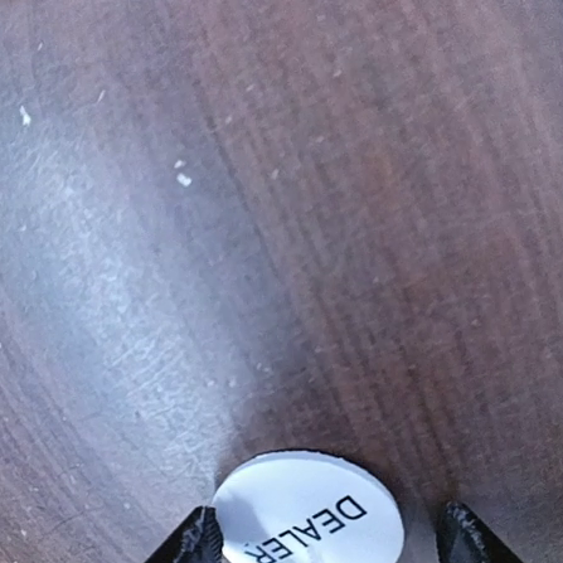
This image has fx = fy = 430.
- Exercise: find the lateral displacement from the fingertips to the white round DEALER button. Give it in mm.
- Left: 4 mm.
